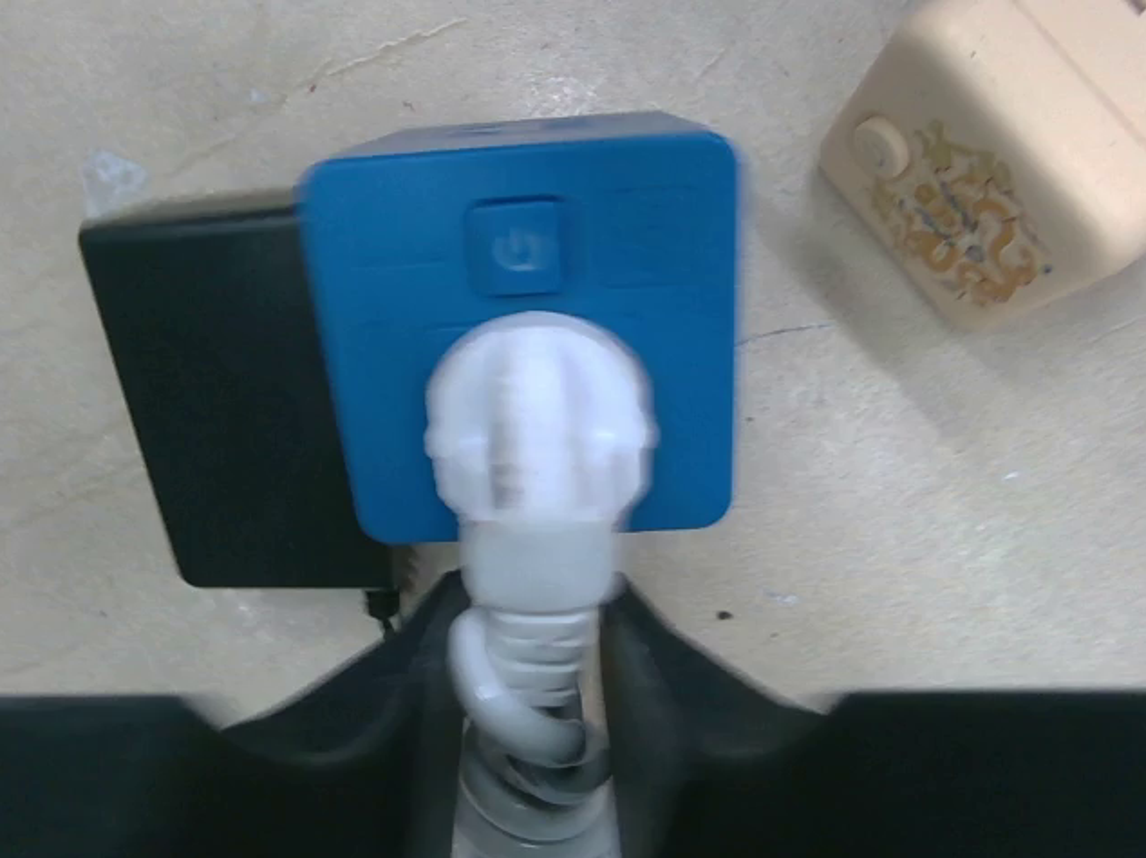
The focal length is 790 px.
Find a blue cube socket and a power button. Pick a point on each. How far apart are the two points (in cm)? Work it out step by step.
Blue cube socket: pixel (566, 215), depth ≈ 10.2 cm
Power button: pixel (512, 226), depth ≈ 10.2 cm
Gap across the image ≈ 0.7 cm
Depth gap = 10.2 − 10.2 = 0.0 cm
Straight-line distance = √(gap across the image² + depth gap²) = √(0.7² + 0.0²) = 0.7 cm
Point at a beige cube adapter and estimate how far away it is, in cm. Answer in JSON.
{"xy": [1051, 121], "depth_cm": 12.6}
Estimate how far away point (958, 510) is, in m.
0.177
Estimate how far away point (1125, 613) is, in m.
0.173
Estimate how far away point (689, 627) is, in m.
0.176
